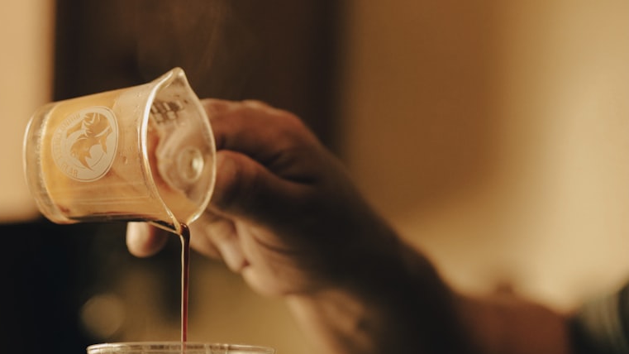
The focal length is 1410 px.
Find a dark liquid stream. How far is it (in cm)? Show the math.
Pixel: (184, 276)
Opposite edges: (184, 341), (185, 224)
Apparent size = √((185 - 184)² + (341 - 224)²) = 117 px
True size ≈ 5.3 cm
Distance from the camera = focal length · true size / apparent size = 1410 · 5.3 / 117 = 63.9 cm
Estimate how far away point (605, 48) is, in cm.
84.7
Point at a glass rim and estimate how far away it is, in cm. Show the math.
Pixel: (178, 346)
Opposite edges: (87, 346), (275, 350)
Apparent size = √((275 - 87)² + (350 - 346)²) = 188 px
True size ≈ 7.4 cm
Distance from the camera = focal length · true size / apparent size = 1410 · 7.4 / 188 = 55.5 cm
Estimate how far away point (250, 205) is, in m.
0.684
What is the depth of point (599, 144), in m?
0.856
